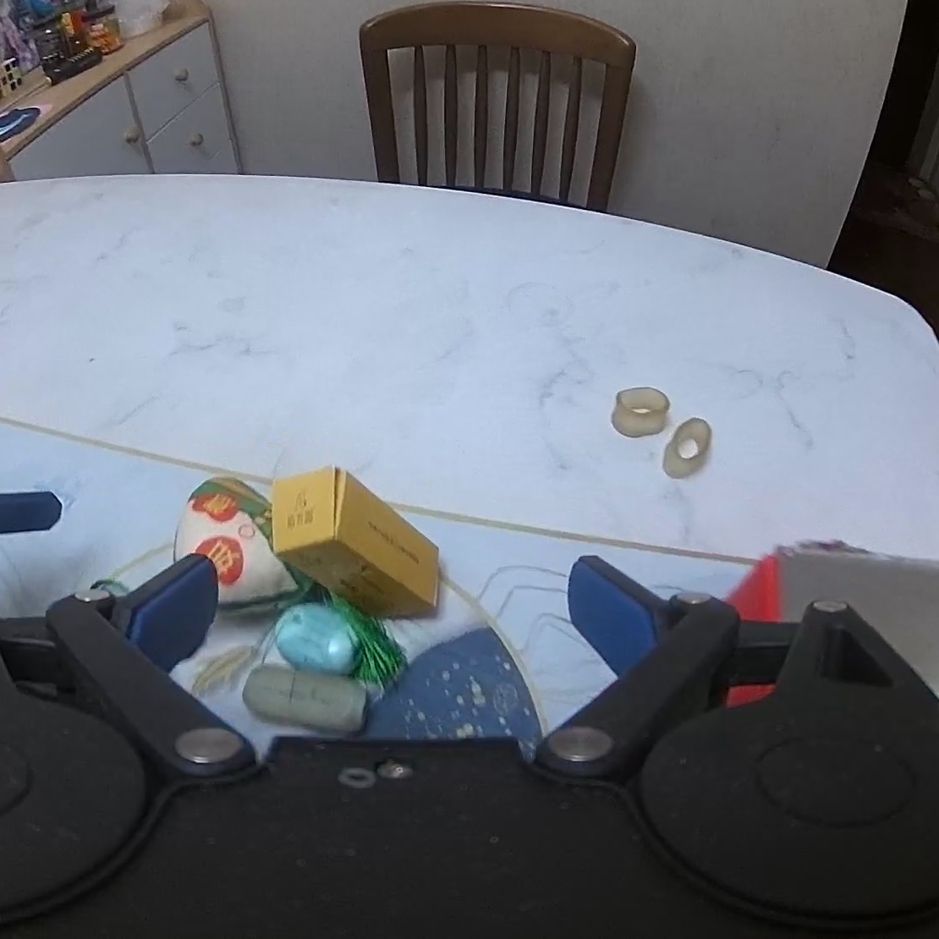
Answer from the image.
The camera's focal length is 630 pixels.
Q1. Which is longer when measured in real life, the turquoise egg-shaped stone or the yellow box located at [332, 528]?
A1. The yellow box.

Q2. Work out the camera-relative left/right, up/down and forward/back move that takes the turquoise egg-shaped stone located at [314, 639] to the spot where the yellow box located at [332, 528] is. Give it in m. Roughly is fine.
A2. Right: 0.01 meters, then up: 0.05 meters, then back: 0.03 meters.

